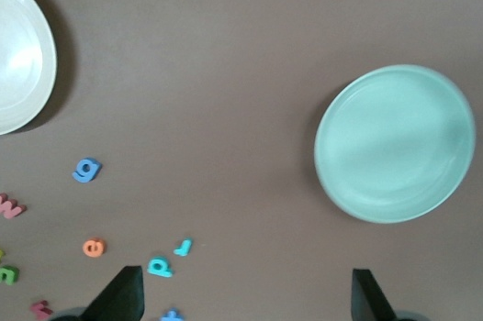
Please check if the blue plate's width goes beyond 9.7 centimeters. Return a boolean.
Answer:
true
